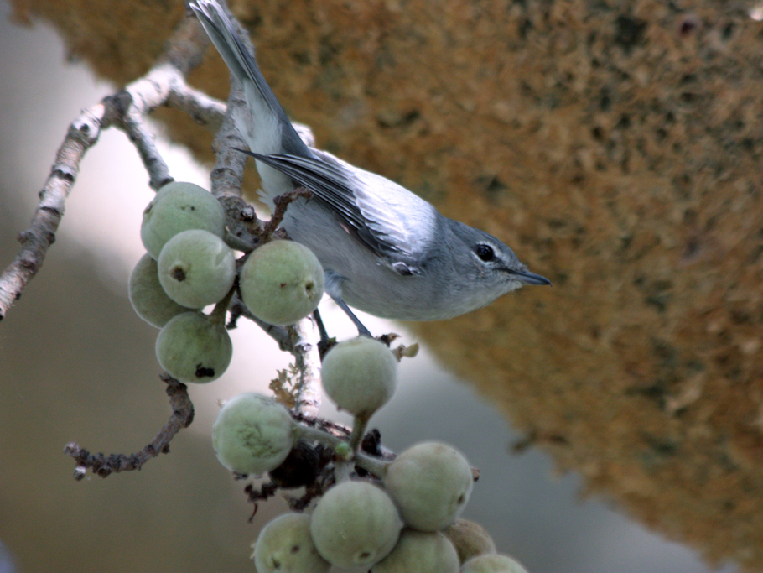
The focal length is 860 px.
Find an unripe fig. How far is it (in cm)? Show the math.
Position in the image: (429, 485)
Edges: (427, 530), (431, 441)
Apparent size = sqrt((431 - 427)^2 + (530 - 441)^2) = 89 px
Actual size ≈ 1.9 cm
Distance from the camera = focal length * actual size / apparent size = 860 * 1.9 / 89 = 18.4 cm
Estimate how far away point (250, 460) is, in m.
0.18
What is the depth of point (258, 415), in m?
0.18
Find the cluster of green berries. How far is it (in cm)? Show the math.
Position in the image: (210, 280)
Edges: (144, 254), (304, 316)
Apparent size = sqrt((304 - 144)^2 + (316 - 254)^2) = 172 px
Actual size ≈ 4.1 cm
Distance from the camera = focal length * actual size / apparent size = 860 * 4.1 / 172 = 20.5 cm
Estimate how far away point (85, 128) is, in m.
0.28
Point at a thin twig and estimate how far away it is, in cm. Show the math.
Position in the image: (149, 450)
Edges: (75, 478), (192, 404)
Apparent size = sqrt((192 - 75)^2 + (478 - 404)^2) = 138 px
Actual size ≈ 3.2 cm
Distance from the camera = focal length * actual size / apparent size = 860 * 3.2 / 138 = 19.9 cm
